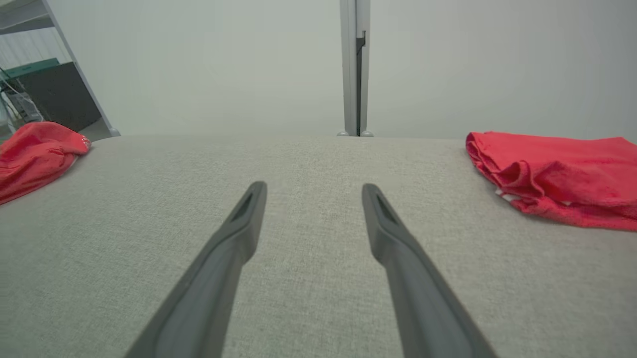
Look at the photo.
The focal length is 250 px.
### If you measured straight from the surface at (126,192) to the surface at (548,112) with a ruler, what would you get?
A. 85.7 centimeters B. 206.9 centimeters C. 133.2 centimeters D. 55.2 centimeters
A. 85.7 centimeters

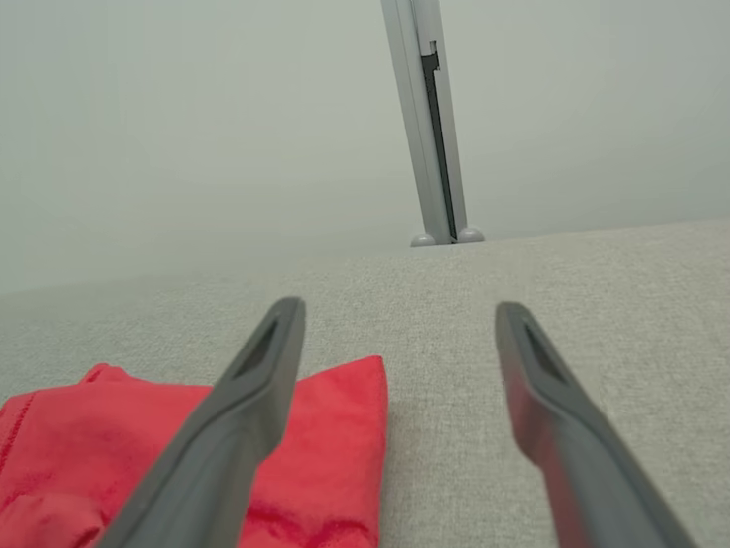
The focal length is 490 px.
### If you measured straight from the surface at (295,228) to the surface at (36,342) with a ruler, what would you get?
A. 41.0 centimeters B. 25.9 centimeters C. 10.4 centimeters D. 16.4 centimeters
A. 41.0 centimeters

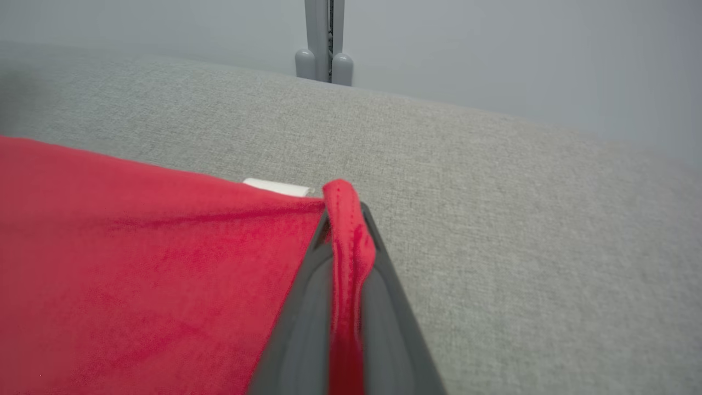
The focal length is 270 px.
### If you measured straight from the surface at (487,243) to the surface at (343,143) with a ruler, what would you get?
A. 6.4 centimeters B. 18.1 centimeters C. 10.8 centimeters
C. 10.8 centimeters

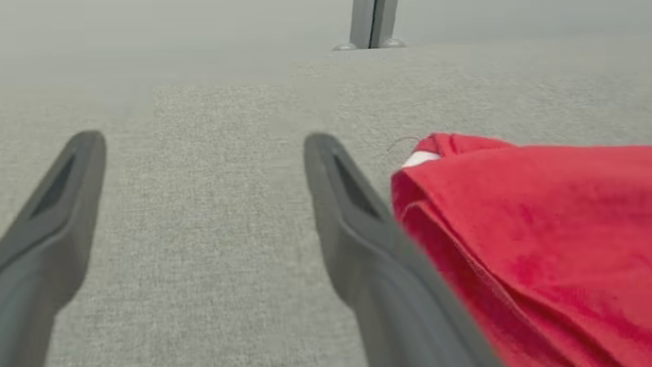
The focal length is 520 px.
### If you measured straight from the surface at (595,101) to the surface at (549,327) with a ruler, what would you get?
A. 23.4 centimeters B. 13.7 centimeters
A. 23.4 centimeters

